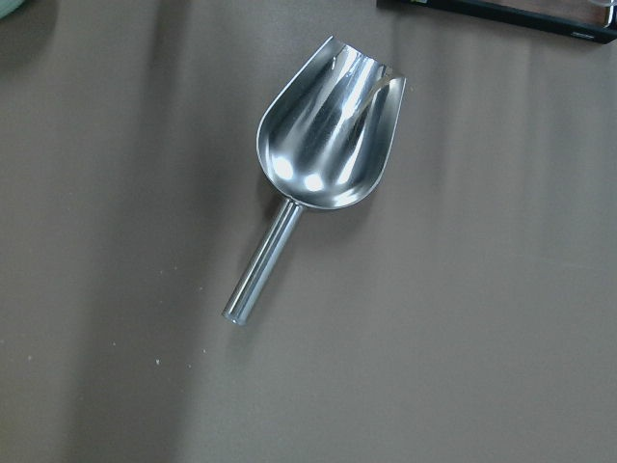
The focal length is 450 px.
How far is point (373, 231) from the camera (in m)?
0.36
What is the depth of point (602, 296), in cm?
37.6
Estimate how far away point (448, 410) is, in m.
0.36
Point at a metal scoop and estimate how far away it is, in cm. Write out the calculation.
Location: (326, 130)
Opposite edges: (227, 319), (370, 58)
Size in the image = √((370 − 227)² + (319 − 58)²) = 298 px
Real size ≈ 23.3 cm
Depth = focal length × real size / size in the image = 450 × 23.3 / 298 = 35.2 cm
